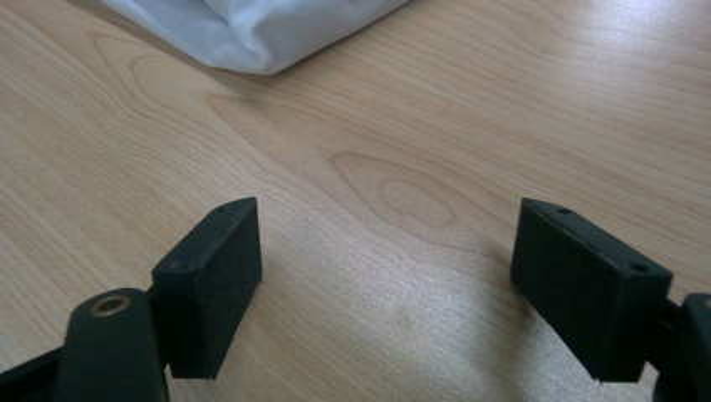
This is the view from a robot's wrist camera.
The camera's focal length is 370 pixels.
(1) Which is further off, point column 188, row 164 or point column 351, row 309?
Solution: point column 188, row 164
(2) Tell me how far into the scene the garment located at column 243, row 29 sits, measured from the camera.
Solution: around 12 centimeters
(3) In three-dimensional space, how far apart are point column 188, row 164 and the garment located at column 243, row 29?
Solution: around 5 centimeters
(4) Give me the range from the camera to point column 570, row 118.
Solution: around 13 centimeters
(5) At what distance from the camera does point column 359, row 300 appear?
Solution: around 10 centimeters
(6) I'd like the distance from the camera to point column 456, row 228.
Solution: around 11 centimeters
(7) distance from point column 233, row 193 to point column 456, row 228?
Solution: around 7 centimeters
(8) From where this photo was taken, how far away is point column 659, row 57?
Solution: around 15 centimeters
